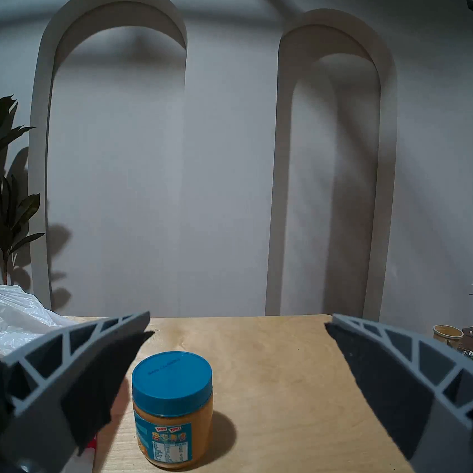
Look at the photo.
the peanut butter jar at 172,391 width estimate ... 70 millimetres.
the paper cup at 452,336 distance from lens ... 1583 millimetres.
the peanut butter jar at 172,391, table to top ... 90 millimetres.
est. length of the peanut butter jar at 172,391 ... 109 millimetres.
